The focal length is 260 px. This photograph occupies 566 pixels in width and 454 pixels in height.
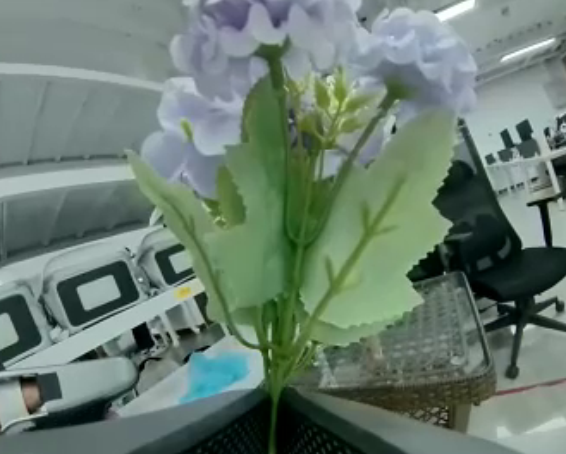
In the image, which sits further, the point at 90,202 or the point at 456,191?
the point at 456,191

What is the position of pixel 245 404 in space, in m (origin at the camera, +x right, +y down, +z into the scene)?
(-0.014, 0.065, 0.082)

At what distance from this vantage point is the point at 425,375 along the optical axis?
18.64 inches

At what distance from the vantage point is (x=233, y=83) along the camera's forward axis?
99 millimetres

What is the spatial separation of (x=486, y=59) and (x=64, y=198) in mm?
5976

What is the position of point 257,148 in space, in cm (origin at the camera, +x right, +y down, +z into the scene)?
(-0.9, -2.9, 9.7)

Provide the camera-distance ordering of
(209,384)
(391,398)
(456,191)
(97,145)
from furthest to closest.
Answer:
(456,191)
(97,145)
(209,384)
(391,398)

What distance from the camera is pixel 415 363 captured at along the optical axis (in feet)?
1.746

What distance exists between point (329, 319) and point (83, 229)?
1331 millimetres

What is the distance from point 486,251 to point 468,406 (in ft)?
3.942

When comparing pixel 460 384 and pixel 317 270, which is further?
pixel 460 384

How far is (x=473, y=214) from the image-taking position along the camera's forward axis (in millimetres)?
1453

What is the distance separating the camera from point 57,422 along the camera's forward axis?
11.8cm

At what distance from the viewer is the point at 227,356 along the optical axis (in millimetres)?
965

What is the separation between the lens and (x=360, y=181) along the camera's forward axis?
0.097 m

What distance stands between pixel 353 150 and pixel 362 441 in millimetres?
98

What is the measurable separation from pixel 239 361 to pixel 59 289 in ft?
2.234

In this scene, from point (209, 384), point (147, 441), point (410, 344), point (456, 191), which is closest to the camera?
point (147, 441)

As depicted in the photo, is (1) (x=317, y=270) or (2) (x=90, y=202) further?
(2) (x=90, y=202)

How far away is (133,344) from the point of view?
3.488 meters

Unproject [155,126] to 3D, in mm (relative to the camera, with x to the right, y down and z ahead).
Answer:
(-682, -561, 1321)

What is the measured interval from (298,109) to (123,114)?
4.379 feet

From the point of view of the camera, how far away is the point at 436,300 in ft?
2.628
